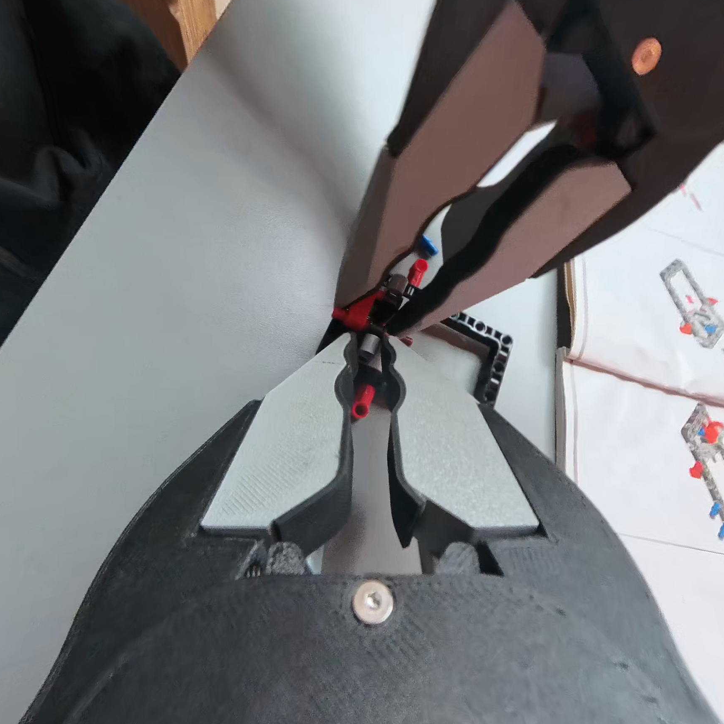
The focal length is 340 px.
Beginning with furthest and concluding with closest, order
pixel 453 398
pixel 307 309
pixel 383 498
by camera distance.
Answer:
pixel 307 309
pixel 383 498
pixel 453 398

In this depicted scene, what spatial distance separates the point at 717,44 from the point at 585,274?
128 millimetres

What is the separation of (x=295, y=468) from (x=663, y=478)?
0.665 feet

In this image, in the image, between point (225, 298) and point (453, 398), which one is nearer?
point (453, 398)

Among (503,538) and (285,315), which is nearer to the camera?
(503,538)

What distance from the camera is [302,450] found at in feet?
0.263

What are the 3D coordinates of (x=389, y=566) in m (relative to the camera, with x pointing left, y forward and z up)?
(-0.011, 0.136, -0.084)

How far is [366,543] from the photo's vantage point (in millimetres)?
137

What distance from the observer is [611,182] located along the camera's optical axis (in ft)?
0.348

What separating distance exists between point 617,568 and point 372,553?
100mm

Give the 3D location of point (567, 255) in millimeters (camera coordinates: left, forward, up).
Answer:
(-75, 122, 39)

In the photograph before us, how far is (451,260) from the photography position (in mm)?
134

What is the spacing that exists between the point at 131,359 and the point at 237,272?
59 millimetres

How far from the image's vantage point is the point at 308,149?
195 mm

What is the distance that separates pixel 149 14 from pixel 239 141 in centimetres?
87.0

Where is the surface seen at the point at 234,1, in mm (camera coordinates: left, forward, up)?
(79, 219, 225)

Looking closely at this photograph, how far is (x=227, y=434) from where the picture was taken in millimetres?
85

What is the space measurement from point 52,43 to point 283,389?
0.219 m

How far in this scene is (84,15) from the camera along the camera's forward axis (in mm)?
169

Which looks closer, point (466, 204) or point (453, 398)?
point (453, 398)

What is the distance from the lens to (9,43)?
154mm

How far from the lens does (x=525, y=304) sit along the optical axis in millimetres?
195

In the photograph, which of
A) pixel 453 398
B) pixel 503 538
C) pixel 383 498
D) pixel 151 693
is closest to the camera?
pixel 151 693
